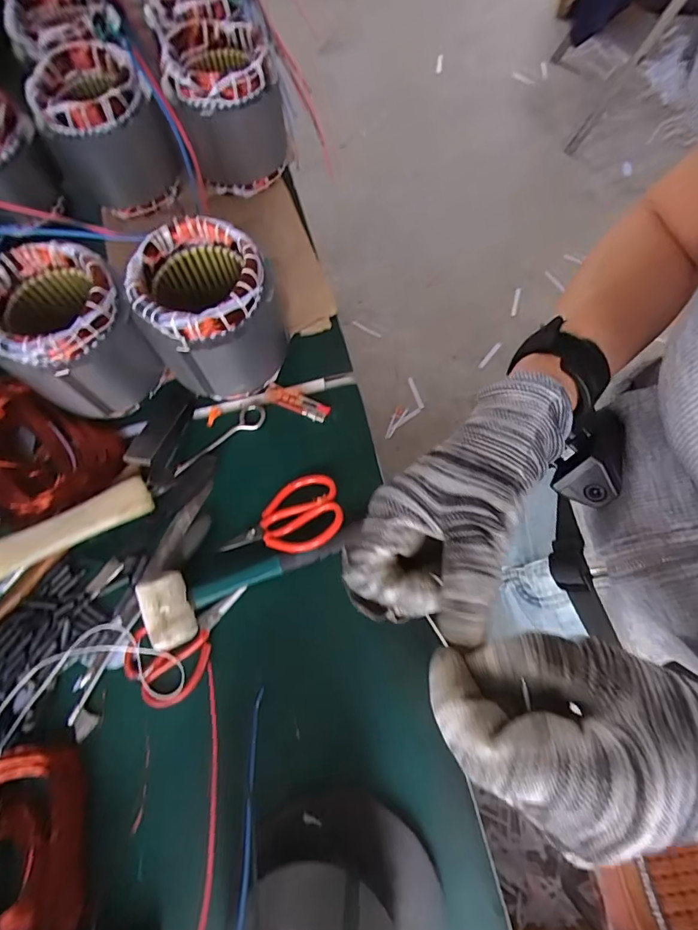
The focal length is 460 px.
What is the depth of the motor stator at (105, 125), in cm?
65.7
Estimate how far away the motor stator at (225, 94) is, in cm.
66.9
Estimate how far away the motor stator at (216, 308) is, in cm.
54.6
